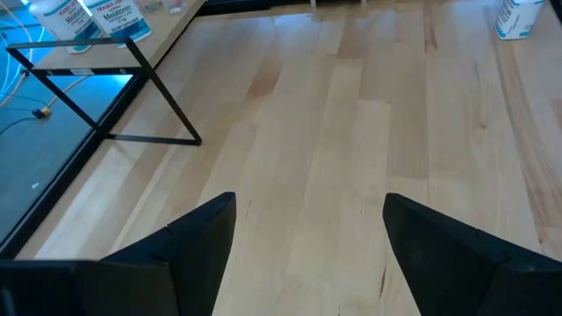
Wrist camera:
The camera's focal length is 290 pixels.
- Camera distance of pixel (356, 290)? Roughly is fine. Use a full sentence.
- The depth of pixel (356, 290) is 28 centimetres.
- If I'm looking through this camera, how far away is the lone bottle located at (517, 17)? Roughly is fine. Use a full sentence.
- In this image, the depth of the lone bottle located at (517, 17) is roughly 41 centimetres.
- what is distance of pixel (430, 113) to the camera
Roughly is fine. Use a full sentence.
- The photo places pixel (430, 113) at a depth of 38 centimetres.
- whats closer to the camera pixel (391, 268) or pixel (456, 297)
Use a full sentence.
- Of pixel (391, 268) and pixel (456, 297), the lower depth value goes to pixel (456, 297).
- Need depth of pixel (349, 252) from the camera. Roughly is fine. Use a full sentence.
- From the viewpoint of this photo, pixel (349, 252) is 30 centimetres away.
